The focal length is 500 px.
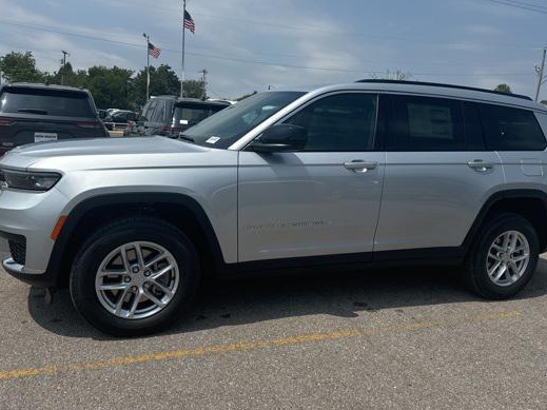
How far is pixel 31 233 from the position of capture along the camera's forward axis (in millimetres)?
3189

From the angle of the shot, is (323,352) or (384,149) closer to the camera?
(323,352)

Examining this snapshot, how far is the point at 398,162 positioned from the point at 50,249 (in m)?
2.59

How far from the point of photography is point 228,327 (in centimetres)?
367

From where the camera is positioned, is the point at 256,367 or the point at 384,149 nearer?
the point at 256,367

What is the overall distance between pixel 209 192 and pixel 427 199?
1.81 metres

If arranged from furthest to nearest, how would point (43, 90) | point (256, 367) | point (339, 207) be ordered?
point (43, 90)
point (339, 207)
point (256, 367)

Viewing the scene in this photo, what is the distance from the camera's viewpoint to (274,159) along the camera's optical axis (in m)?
3.61

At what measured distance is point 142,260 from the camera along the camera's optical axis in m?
3.40

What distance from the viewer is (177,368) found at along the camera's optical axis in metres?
3.07

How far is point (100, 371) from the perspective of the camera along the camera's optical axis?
2996mm

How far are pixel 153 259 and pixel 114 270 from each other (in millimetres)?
258

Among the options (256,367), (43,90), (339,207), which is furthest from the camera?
(43,90)

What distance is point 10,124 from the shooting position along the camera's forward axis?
739cm

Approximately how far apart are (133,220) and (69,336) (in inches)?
35.1

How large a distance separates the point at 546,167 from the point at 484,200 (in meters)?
0.79

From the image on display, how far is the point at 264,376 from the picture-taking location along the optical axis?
9.95 feet

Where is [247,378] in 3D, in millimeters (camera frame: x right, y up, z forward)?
(-155, -1028, 2996)

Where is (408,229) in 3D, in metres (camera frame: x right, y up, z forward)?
(1.10, -0.20, 4.11)

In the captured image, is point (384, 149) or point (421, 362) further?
point (384, 149)

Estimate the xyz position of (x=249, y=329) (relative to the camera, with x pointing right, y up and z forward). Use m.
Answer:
(-0.17, -0.90, 3.66)

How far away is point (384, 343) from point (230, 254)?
1245mm

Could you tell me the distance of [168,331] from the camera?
3560 mm
